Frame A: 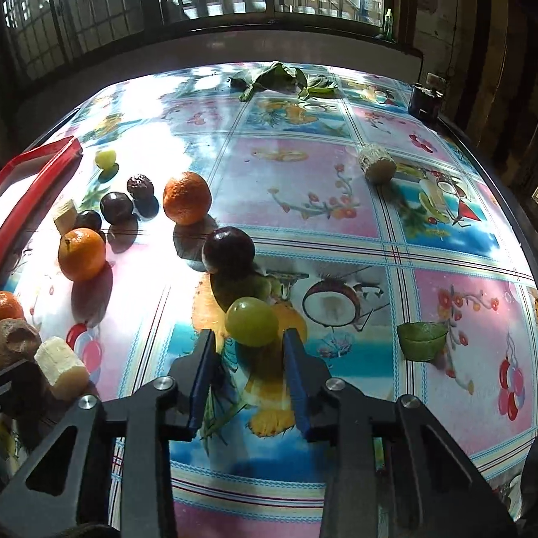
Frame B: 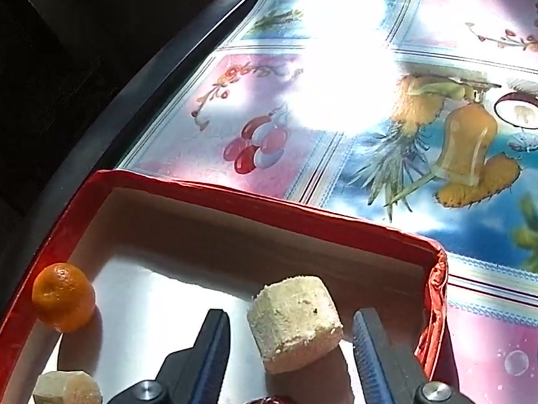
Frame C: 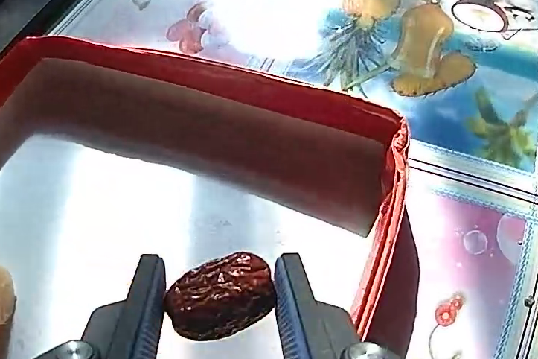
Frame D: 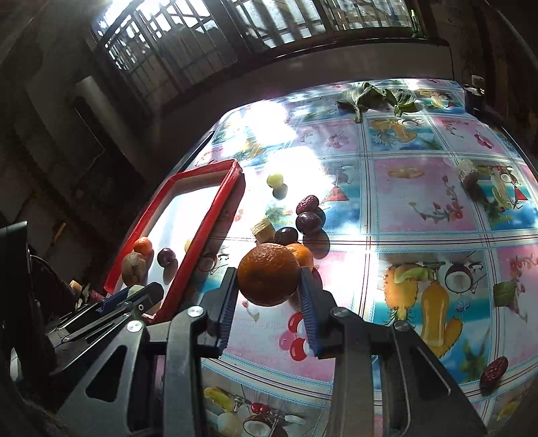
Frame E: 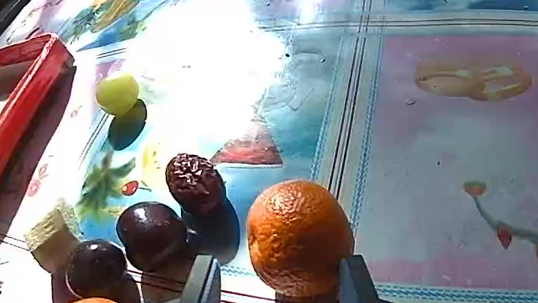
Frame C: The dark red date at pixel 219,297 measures 28 mm across.
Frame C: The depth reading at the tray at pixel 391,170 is 144 mm.
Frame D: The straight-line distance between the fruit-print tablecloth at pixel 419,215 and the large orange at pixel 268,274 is 184 mm.
